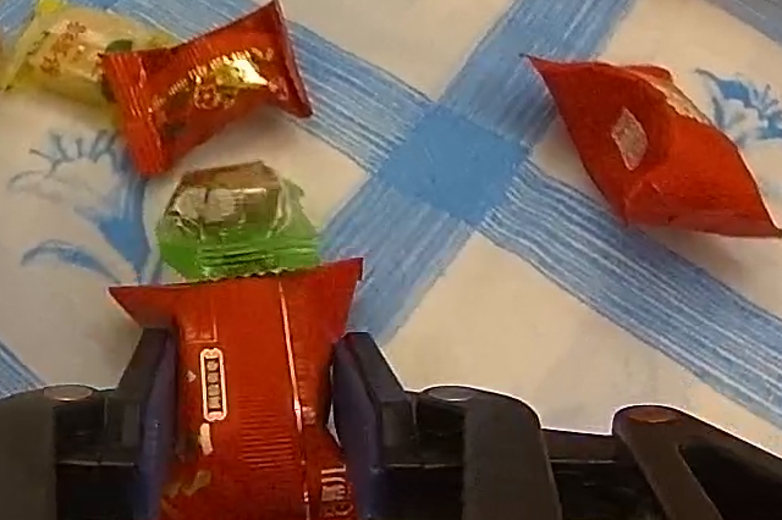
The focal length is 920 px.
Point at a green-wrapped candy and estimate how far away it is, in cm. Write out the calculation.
Location: (241, 226)
Edge pixels: (156, 231), (305, 212)
Span in the image = √((305 - 156)² + (231 - 212)²) = 150 px
Actual span ≈ 2.6 cm
Depth = focal length × actual span / span in the image = 920 × 2.6 / 150 = 15.9 cm
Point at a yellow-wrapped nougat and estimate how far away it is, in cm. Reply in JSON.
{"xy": [76, 55], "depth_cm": 22.7}
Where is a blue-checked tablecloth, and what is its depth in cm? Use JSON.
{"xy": [504, 49], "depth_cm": 24.0}
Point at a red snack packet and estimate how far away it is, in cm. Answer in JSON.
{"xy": [247, 427], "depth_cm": 12.9}
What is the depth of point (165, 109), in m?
0.218
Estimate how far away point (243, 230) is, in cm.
15.6
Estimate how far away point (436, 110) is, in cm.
22.9
